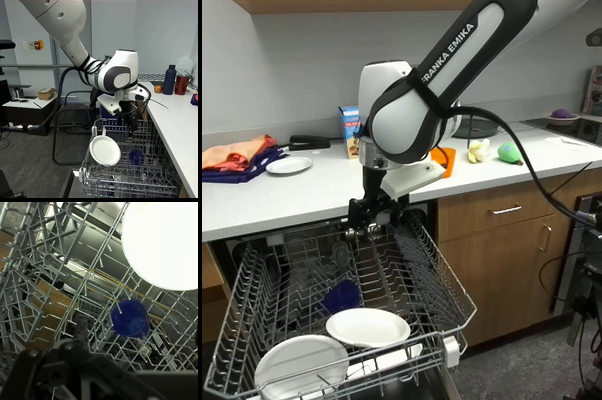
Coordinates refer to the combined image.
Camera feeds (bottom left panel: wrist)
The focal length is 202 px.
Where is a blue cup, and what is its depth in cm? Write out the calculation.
Position in the image: (130, 319)
Opposite edges: (127, 300), (132, 337)
Apparent size = sqrt((132 - 127)^2 + (337 - 300)^2) = 37 px
Real size ≈ 7.7 cm
Depth = focal length * real size / apparent size = 202 * 7.7 / 37 = 42.0 cm
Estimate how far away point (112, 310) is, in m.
0.421
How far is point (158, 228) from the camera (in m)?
0.311
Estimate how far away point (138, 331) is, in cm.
41.1
